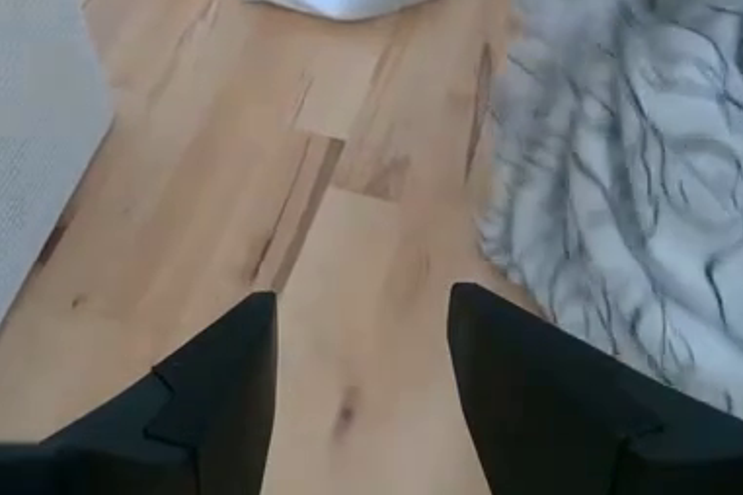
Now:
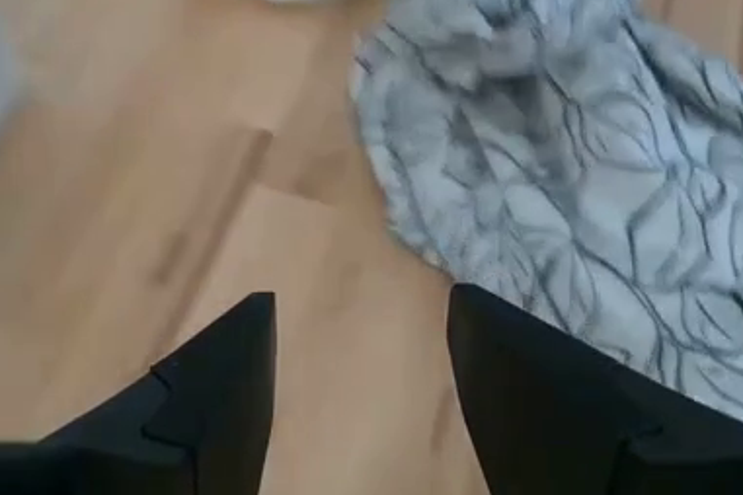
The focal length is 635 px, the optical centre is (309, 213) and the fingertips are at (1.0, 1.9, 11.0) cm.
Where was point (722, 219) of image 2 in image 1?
out of view
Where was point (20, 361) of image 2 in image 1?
[128, 353]
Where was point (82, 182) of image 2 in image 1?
[173, 192]
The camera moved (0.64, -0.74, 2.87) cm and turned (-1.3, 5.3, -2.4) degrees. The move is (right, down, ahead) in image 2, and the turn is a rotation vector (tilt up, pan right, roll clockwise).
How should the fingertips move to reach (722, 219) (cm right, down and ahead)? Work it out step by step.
Match in image 1: out of view, so can't triangulate
Depth by eye ≈ 24.1 cm
Right of the camera ≈ 15.9 cm
Down from the camera ≈ 0.2 cm
From the fingertips = (right, down, depth) − fingertips = (15.9, 0.2, 24.1) − (1.0, 1.9, 11.0) = (14.9, -1.7, 13.1) cm
Would the fingertips close on that exact spot? no
